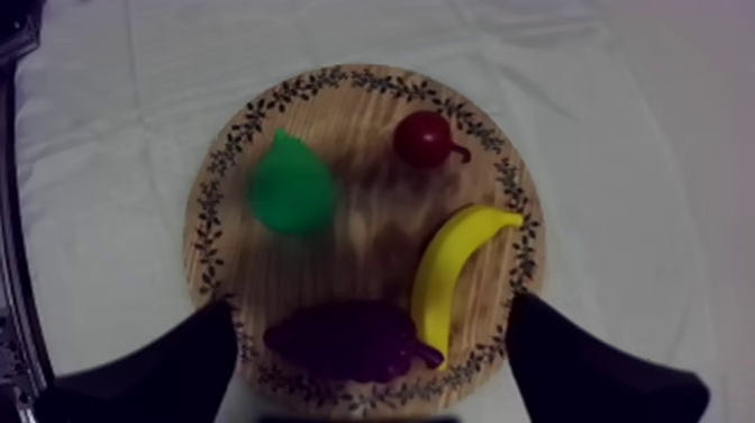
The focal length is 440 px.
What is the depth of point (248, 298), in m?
0.321
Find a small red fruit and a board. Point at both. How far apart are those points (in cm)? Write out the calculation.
Small red fruit: pixel (424, 136), depth: about 33.4 cm
Board: pixel (371, 231), depth: about 35.2 cm
Gap across the image: about 8.4 cm
Depth gap = 35.2 - 33.4 = 1.8 cm
Total distance = sqrt(gap across the image^2 + depth gap^2) = sqrt(8.4^2 + 1.8^2) = 8.6 cm
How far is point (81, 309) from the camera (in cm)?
29.6
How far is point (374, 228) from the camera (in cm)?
35.3
